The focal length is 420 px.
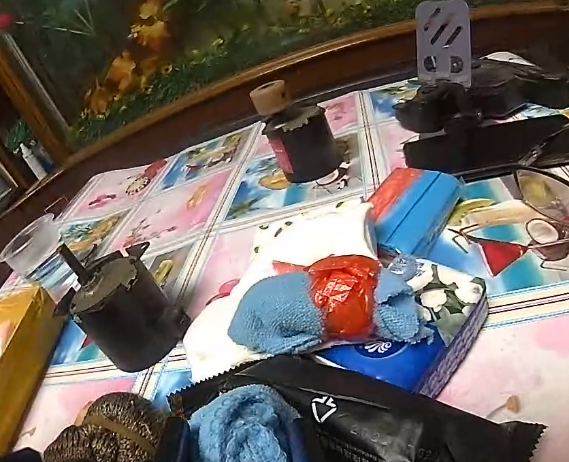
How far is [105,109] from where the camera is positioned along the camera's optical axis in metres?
1.385

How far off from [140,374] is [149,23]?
4.148 feet

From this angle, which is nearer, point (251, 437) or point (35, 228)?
point (251, 437)

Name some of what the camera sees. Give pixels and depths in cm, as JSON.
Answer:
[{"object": "black packet", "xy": [410, 435], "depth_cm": 10.2}]

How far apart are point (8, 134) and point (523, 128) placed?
1753 mm

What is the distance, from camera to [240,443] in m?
0.104

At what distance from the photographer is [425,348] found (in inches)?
6.28

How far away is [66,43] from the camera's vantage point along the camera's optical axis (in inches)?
49.80

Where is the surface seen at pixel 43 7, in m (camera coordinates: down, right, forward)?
(-0.867, -0.805, 1.175)

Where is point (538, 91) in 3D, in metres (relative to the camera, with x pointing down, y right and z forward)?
(-0.154, 0.257, 0.353)

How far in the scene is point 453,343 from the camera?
0.164 m

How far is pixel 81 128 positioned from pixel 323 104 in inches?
47.87

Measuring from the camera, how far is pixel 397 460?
98mm

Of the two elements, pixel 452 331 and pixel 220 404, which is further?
pixel 452 331

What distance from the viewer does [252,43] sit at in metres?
1.256

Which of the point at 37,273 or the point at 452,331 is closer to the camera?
the point at 452,331

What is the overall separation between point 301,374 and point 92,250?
415mm

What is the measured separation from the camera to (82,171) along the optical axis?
1454 mm
